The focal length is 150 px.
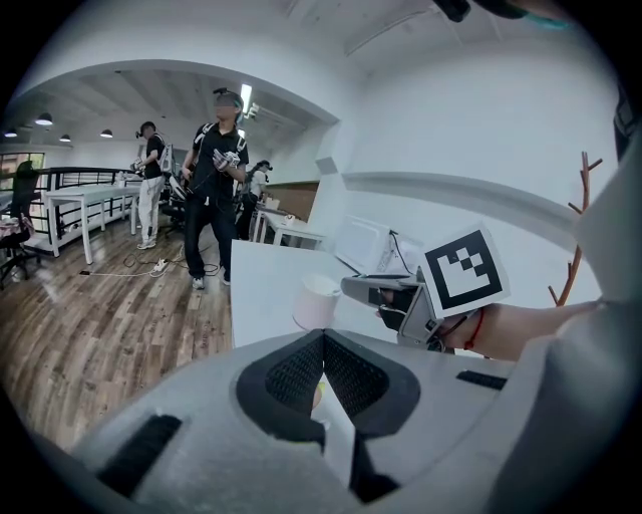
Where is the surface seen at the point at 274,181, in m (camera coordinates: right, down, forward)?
(-1.430, -2.304, 4.243)

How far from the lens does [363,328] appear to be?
1.103ft

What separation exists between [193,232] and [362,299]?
1437mm

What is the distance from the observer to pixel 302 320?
0.28 m

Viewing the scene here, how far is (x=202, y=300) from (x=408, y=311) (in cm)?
150.8

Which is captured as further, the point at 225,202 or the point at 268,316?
the point at 225,202

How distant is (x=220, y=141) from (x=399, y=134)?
1.48m

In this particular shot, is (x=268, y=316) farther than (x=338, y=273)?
No

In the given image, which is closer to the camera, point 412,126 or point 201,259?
point 412,126

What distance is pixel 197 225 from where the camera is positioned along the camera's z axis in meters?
1.04

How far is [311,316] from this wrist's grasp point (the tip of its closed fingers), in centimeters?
17.8

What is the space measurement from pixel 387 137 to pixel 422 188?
2.028 feet

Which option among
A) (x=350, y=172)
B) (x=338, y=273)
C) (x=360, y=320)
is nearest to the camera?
(x=360, y=320)

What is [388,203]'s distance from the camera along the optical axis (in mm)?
1253

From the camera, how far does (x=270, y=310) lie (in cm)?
30.3

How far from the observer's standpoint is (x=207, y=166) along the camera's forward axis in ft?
2.90

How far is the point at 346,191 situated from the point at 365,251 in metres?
1.30

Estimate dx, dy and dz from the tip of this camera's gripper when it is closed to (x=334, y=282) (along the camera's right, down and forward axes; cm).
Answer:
(2.0, 0.1, 20.5)

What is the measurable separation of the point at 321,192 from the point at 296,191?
141.3 cm

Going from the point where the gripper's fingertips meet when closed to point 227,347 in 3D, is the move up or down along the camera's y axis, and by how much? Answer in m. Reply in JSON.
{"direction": "down", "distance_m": 0.548}

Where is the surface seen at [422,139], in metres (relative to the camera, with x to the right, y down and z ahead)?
(0.785, -0.910, 0.866)

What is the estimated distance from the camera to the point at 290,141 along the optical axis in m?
3.65

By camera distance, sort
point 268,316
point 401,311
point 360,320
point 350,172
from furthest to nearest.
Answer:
point 350,172 → point 360,320 → point 268,316 → point 401,311

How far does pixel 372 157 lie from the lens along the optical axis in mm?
1269

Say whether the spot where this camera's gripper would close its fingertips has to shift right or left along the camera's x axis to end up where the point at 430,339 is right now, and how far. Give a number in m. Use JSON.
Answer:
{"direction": "right", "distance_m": 0.104}

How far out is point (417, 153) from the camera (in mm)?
907

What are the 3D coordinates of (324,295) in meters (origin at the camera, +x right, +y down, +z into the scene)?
(0.006, 0.069, 0.263)
